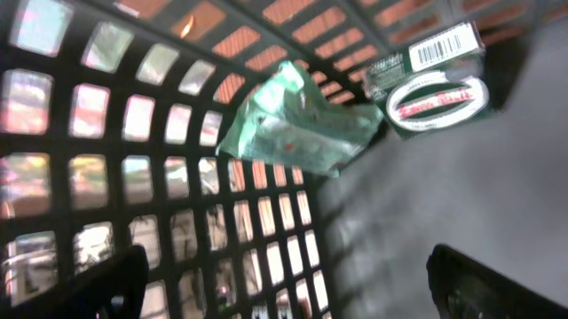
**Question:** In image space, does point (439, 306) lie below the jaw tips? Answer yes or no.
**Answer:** Yes.

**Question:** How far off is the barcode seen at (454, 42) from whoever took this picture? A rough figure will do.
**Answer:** About 6 inches from the camera.

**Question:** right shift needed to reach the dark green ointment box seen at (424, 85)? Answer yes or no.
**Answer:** Yes

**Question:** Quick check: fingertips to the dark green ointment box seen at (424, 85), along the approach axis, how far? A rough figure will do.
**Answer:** About 4 inches, forward only.

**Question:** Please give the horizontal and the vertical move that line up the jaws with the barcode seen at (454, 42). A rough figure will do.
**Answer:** About 4 inches right and 2 inches up.

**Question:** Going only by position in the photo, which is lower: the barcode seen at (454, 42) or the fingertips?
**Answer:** In the photo, the fingertips appear lower than the barcode seen at (454, 42).

